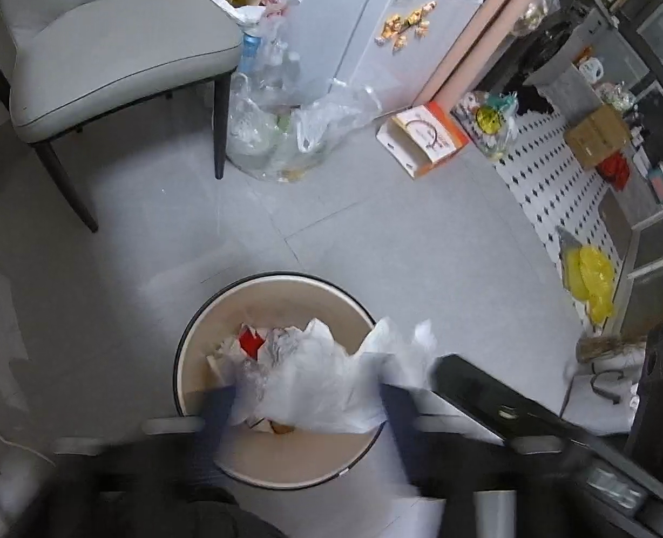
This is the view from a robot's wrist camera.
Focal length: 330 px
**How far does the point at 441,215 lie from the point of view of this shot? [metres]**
1.040 metres or so.

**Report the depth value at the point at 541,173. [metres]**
Estimated at 1.398 metres.

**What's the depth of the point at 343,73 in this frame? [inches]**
The camera is 29.7 inches from the point at 343,73.

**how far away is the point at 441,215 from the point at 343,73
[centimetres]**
Somewhere around 54.3 centimetres.

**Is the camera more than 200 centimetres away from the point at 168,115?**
no

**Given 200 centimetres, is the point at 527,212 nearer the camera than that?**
yes

